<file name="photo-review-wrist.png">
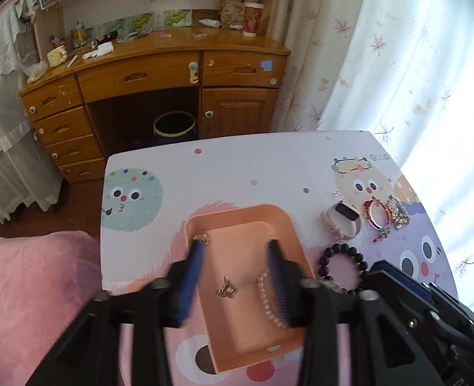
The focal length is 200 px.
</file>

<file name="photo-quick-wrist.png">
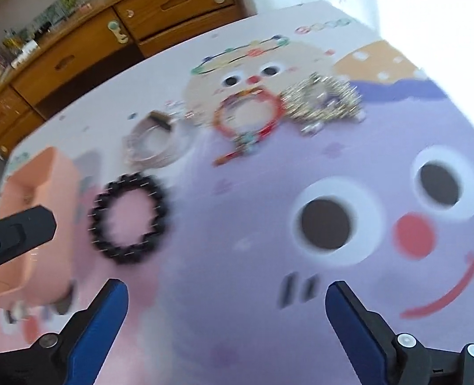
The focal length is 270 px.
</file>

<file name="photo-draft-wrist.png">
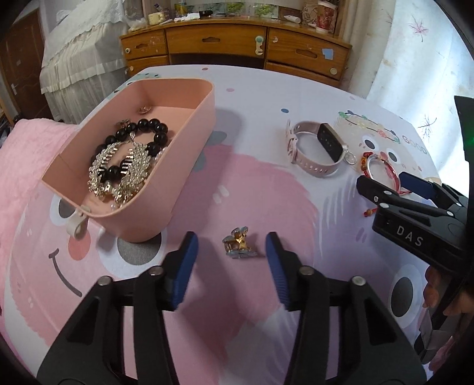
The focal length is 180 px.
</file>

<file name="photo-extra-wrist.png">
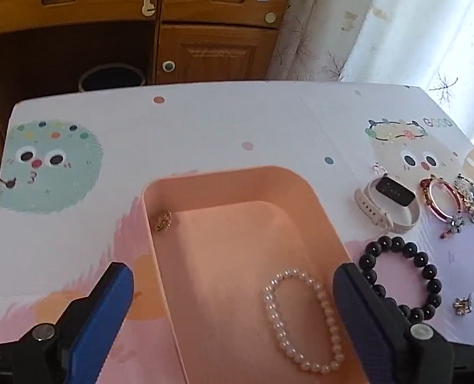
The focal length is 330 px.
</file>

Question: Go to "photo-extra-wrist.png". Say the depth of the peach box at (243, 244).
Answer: 25.8 cm

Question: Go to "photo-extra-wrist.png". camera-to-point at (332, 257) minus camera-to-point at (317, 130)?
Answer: -14.3 cm

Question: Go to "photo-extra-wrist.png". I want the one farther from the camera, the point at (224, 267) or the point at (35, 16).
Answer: the point at (35, 16)

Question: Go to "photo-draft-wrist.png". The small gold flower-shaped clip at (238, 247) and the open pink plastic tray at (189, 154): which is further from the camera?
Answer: the open pink plastic tray

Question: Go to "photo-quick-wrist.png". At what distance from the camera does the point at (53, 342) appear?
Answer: 6.0 cm

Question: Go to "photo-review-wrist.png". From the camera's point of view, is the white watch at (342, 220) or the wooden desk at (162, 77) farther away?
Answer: the wooden desk

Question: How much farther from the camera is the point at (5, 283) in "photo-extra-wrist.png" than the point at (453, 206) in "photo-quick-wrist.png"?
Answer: 3.7 cm

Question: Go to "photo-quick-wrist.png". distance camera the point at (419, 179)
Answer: 17.3 cm

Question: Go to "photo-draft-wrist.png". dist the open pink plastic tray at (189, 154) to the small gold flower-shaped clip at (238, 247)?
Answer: 8.7 cm

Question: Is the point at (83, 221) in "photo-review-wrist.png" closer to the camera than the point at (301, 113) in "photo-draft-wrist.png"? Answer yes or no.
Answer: no

